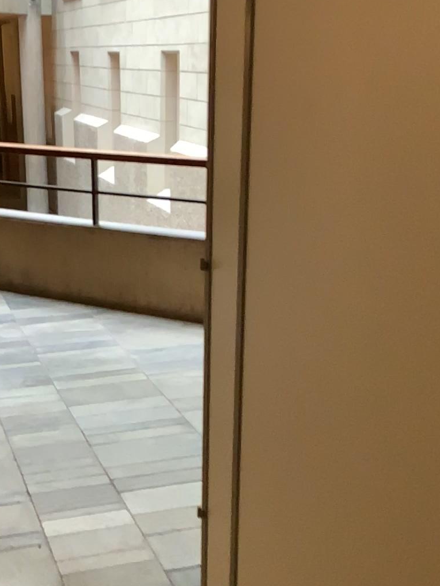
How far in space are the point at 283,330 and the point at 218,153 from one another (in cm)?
49

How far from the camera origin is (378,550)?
1270 millimetres

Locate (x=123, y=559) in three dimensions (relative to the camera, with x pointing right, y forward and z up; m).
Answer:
(-0.29, 2.75, -0.81)

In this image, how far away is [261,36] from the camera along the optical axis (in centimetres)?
156

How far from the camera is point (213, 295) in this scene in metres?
1.95

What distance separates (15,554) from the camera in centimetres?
276

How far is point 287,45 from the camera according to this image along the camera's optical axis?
4.73 feet

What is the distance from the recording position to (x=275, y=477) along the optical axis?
1.62 m

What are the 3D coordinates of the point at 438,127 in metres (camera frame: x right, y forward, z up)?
(0.25, 1.07, 0.19)

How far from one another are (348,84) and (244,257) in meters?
0.54

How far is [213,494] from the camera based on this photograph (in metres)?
2.01

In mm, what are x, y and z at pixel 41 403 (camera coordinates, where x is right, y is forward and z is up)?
(-790, 3992, -490)

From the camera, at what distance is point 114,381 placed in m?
4.27

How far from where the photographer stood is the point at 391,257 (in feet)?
3.89
